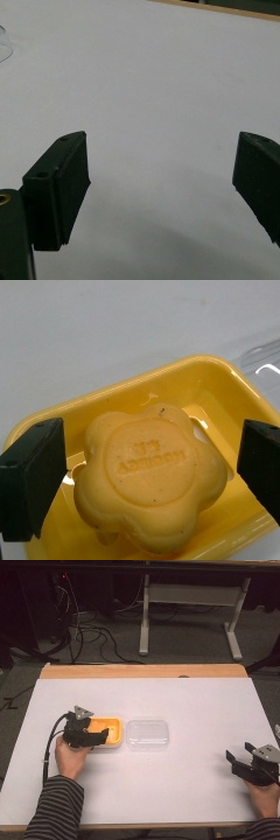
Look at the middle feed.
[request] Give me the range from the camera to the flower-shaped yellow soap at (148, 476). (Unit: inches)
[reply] 4 inches
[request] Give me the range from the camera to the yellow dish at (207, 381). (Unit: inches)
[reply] 6 inches
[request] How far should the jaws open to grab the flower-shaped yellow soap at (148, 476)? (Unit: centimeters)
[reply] 6 centimeters
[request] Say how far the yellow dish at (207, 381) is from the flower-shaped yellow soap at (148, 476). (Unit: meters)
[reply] 0.08 meters
